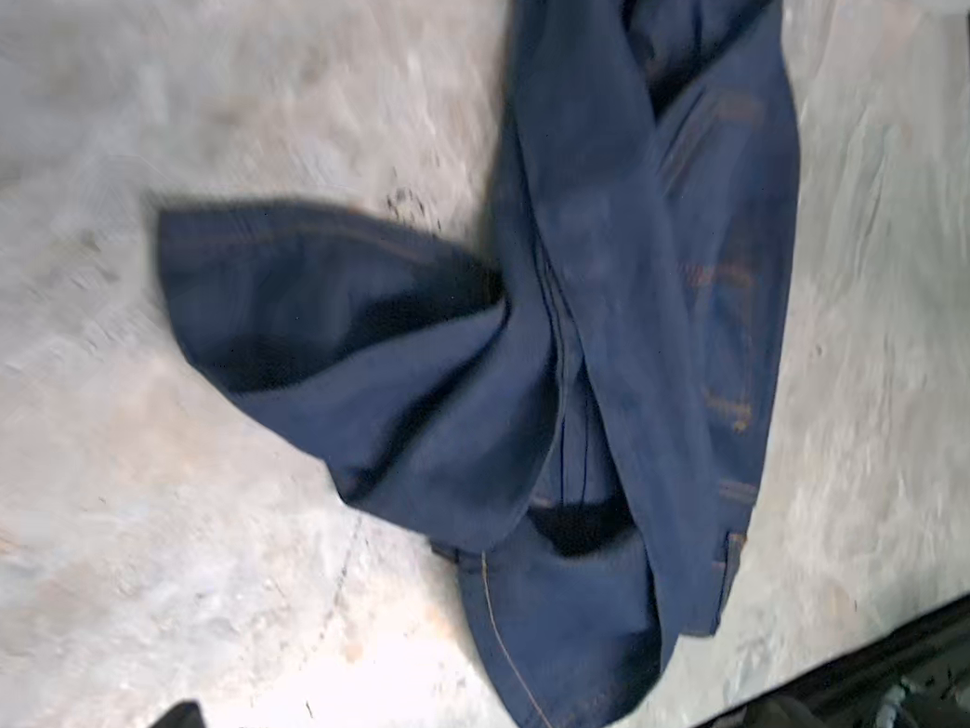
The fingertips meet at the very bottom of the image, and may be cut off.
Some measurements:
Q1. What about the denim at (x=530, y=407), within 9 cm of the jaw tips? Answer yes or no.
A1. no

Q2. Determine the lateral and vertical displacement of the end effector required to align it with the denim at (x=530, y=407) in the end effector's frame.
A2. 2.1 cm to the right, 5.8 cm down

